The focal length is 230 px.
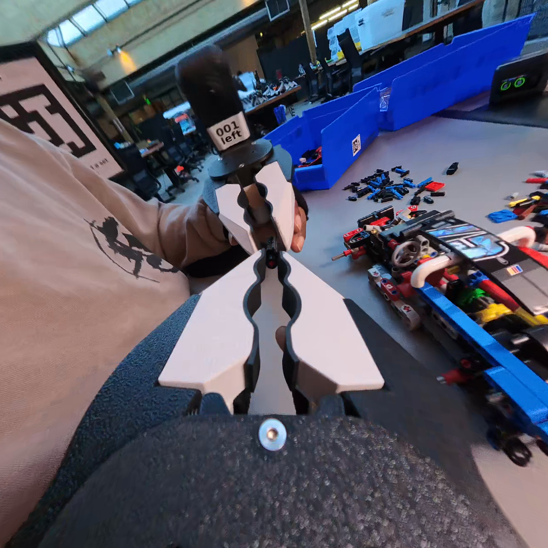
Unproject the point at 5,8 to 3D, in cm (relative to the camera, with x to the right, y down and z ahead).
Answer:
(-392.7, -388.1, 336.0)

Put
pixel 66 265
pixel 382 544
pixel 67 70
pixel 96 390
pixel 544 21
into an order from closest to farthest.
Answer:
pixel 382 544 < pixel 96 390 < pixel 66 265 < pixel 544 21 < pixel 67 70

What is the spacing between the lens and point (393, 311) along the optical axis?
0.206m

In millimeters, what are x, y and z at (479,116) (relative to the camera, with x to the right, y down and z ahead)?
(389, -297, 434)

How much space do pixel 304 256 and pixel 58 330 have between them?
258 millimetres

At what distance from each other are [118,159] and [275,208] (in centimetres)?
72.9

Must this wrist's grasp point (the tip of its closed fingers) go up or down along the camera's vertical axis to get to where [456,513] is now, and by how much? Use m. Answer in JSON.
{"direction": "down", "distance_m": 0.056}

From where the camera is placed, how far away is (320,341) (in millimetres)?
76

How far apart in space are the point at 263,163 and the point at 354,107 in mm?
336

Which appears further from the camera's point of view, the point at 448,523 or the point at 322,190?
the point at 322,190

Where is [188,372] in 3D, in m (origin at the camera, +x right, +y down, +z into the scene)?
(-0.025, 0.028, 0.066)

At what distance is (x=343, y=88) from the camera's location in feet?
12.226

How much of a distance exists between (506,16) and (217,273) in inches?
249.86

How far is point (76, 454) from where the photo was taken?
0.050 m

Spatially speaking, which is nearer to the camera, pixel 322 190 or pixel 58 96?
pixel 322 190

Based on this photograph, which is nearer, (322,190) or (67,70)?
(322,190)

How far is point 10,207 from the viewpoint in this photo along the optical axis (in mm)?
186

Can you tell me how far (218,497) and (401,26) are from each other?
4.833 meters

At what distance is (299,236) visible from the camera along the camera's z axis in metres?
0.230

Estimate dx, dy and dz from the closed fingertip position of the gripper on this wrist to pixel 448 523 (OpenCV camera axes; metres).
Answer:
(0.029, 0.056, -0.114)

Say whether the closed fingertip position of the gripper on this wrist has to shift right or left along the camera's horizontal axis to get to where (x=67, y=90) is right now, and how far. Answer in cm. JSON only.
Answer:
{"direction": "left", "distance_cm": 51.4}

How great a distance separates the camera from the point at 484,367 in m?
0.131

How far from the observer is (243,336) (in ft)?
0.253

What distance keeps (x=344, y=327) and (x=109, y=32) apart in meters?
7.884

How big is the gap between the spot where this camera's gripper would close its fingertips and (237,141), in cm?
16.7

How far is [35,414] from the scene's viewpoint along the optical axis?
0.143m

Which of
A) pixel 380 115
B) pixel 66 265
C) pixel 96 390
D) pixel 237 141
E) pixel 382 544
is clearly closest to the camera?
pixel 382 544
